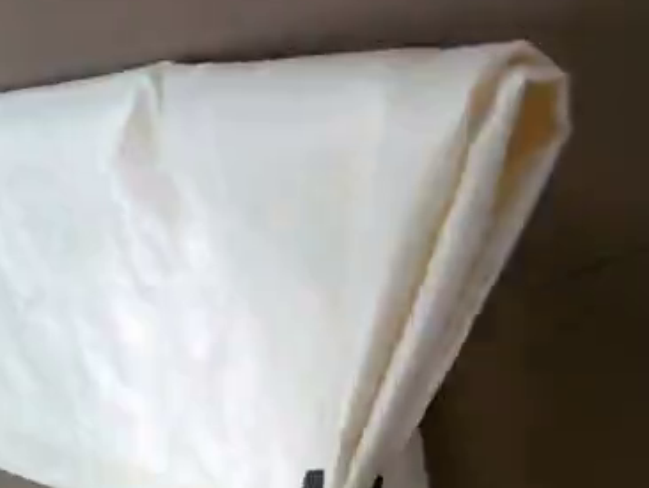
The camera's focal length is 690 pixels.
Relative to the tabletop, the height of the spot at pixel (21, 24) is 0.000 m.
